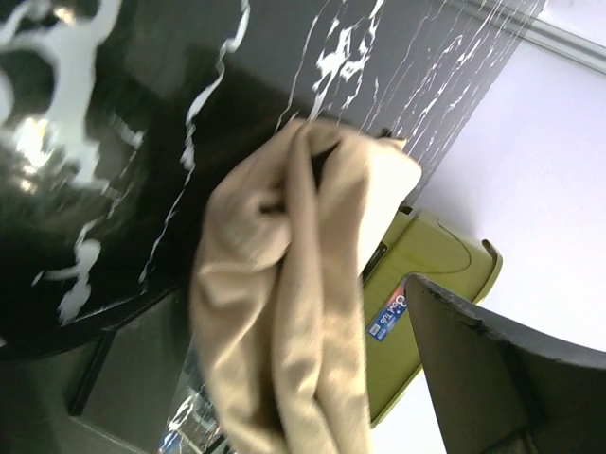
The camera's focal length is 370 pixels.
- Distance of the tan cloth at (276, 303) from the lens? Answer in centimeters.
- Approx. 11.8 cm
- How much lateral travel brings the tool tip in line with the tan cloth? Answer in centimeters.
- 0.7 cm left
